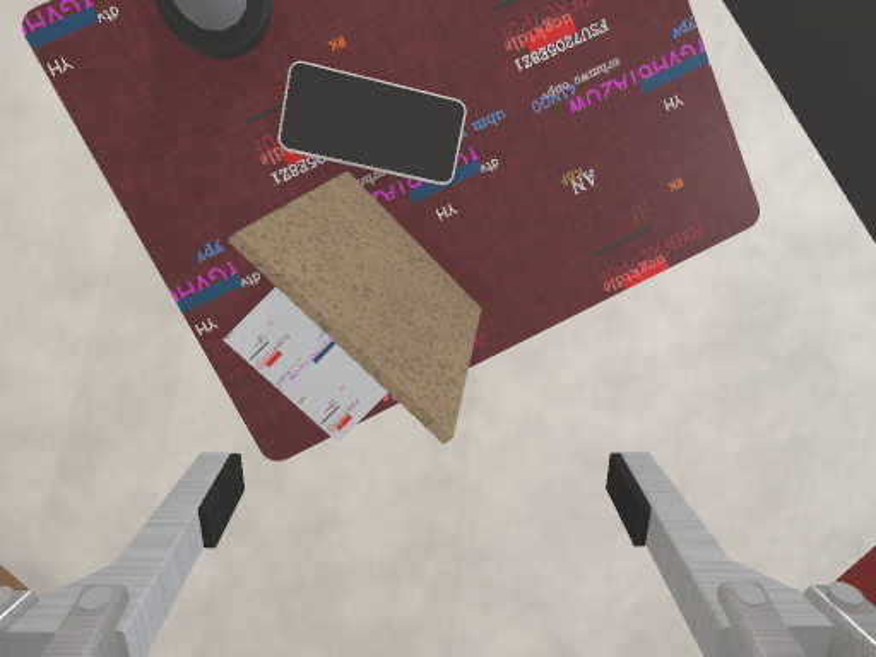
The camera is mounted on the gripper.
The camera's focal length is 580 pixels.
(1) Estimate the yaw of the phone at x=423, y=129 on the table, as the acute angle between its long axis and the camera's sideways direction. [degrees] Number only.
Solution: 11
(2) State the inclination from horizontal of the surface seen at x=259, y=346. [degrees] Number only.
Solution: 0
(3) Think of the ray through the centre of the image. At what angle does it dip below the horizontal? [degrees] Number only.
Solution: 79
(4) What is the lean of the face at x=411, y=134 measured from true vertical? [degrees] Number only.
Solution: 90
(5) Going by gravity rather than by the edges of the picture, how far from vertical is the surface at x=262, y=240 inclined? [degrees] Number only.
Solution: 24
